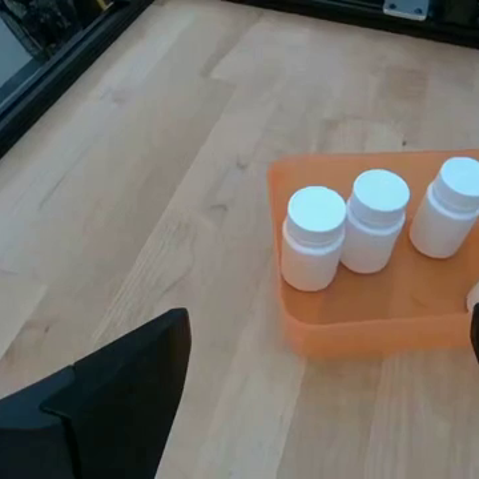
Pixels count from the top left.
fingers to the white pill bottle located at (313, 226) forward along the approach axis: 143 millimeters
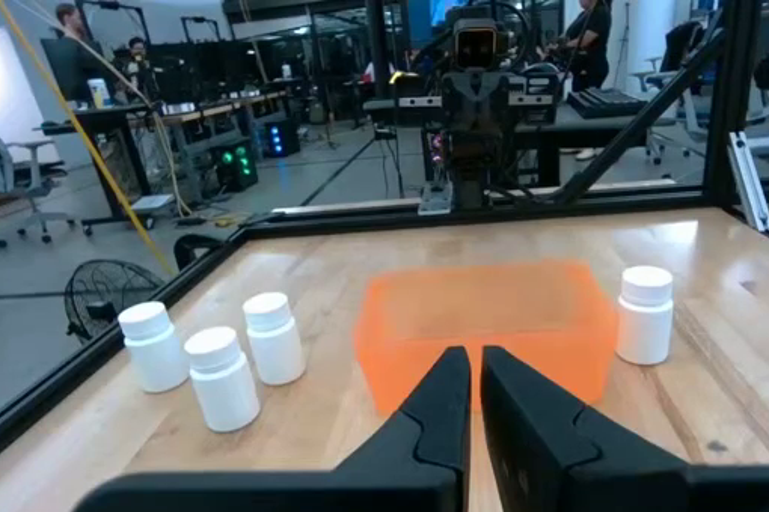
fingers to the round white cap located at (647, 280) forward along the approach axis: 249 millimeters
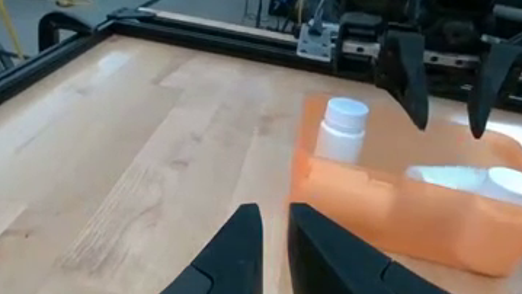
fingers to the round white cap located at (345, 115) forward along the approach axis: 254 millimeters
